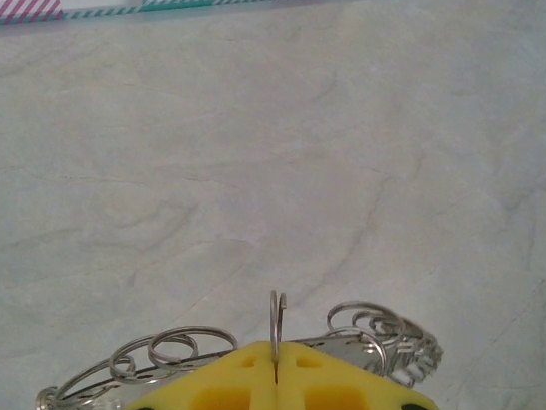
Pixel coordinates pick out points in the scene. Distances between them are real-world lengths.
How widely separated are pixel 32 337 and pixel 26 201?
111 mm

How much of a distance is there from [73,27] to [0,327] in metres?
0.313

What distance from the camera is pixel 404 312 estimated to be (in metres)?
0.344

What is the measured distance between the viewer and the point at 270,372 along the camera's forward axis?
0.074 m

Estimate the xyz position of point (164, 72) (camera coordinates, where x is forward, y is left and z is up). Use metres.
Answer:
(0.415, 0.114, 0.139)

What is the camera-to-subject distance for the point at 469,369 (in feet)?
1.089

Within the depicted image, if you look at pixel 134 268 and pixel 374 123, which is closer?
pixel 134 268

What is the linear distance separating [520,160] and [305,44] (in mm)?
295

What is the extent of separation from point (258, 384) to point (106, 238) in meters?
0.283

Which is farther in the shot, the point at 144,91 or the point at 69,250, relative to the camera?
the point at 144,91

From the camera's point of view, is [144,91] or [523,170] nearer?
[144,91]

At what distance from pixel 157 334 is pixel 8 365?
99 millimetres

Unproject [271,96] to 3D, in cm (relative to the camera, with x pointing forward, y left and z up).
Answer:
(43.1, 0.1, 11.8)

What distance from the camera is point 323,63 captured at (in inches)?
18.63

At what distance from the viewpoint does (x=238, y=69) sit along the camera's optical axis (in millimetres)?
440

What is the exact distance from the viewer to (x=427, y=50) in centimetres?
53.1

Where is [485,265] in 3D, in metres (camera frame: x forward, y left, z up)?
(0.386, -0.211, -0.060)

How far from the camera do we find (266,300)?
12.73 inches

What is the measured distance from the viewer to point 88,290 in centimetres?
29.7

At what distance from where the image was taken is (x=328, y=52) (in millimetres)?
485

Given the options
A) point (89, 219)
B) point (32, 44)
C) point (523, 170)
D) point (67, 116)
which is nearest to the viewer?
point (89, 219)

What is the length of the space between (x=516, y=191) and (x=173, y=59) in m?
0.409

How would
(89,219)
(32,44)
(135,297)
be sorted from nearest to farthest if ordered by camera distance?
(135,297) < (89,219) < (32,44)
